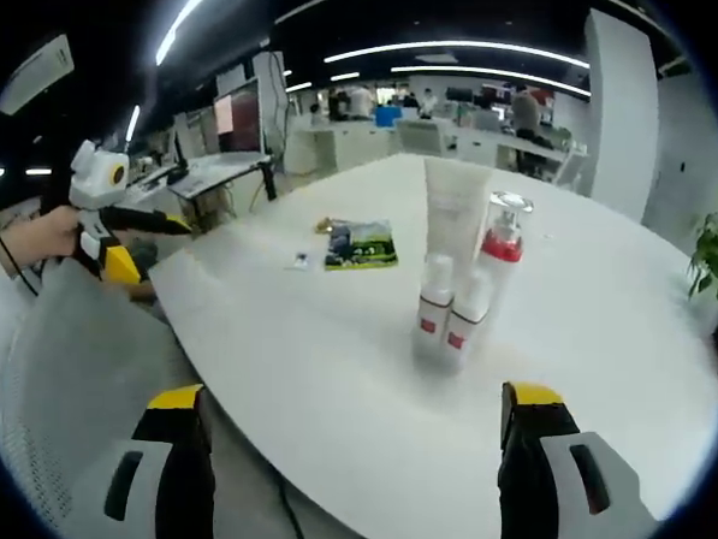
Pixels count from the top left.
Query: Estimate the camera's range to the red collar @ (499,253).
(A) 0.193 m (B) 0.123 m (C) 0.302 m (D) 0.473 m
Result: A
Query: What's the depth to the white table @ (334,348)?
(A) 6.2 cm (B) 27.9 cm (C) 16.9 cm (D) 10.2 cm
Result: B
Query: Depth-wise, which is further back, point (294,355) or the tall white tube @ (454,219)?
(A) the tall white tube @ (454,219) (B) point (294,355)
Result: B
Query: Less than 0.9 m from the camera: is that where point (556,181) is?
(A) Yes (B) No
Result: B
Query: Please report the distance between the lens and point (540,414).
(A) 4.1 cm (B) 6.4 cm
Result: B
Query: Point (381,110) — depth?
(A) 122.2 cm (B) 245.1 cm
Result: B
